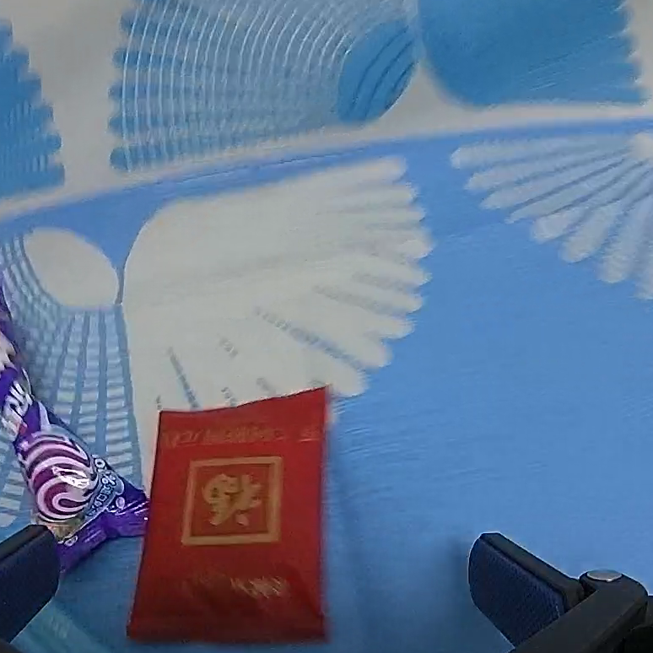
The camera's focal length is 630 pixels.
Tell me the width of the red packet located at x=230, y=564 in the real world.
I'd estimate 5.1 cm.
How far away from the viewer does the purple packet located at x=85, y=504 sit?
It's 18.1 cm away.
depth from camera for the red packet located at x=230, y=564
It's about 16.8 cm away.
